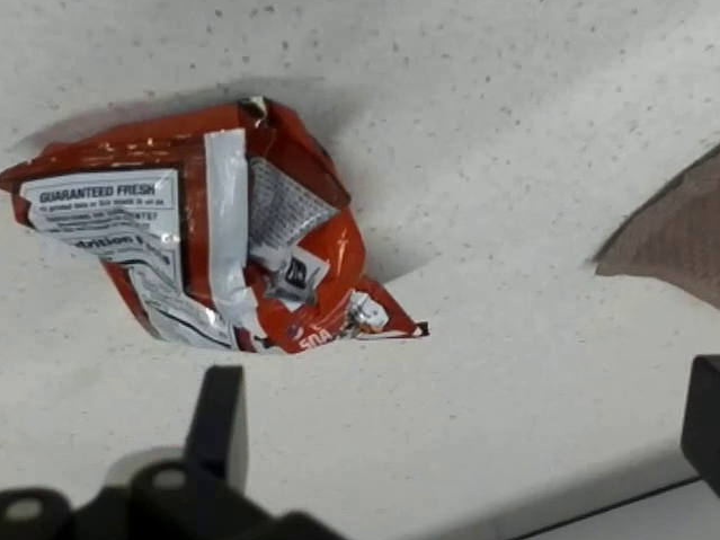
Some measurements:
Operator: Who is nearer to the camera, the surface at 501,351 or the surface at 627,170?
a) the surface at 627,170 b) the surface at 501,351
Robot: a) the surface at 627,170
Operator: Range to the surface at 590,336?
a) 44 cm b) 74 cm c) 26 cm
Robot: a) 44 cm
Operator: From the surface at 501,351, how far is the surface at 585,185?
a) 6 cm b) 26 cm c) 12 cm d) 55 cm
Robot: c) 12 cm
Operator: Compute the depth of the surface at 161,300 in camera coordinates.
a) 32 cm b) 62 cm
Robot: a) 32 cm
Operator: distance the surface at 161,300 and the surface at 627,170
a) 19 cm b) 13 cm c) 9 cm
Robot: a) 19 cm
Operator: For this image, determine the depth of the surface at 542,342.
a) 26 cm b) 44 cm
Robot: b) 44 cm
